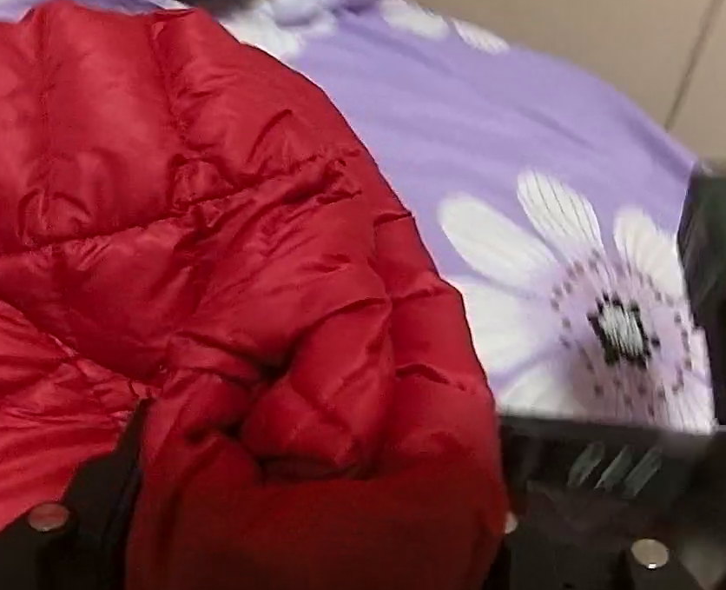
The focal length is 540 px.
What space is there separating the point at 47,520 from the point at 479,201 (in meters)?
0.343

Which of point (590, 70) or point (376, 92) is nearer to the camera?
point (376, 92)

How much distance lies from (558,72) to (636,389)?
15.85 inches

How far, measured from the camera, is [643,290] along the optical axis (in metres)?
0.341

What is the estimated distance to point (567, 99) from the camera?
1.629 feet

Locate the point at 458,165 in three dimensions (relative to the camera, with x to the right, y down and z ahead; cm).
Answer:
(7.3, -9.6, 39.2)

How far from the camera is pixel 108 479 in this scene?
0.086 m

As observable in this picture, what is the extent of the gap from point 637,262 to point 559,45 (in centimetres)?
74.8

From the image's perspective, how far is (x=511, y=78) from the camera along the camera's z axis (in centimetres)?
50.6

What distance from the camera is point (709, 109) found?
76.0cm

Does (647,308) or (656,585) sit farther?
(647,308)

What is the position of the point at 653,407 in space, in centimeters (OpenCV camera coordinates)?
(17.0, 6.4, 27.2)

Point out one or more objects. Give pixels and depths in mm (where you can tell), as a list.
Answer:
- red quilted puffer jacket (107, 255)
- purple flowered bedsheet (499, 123): 441 mm

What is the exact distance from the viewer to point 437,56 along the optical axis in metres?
0.513

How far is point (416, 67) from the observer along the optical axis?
487mm

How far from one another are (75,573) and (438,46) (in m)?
0.576

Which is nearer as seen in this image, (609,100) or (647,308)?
(647,308)

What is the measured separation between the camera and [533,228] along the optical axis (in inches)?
14.34
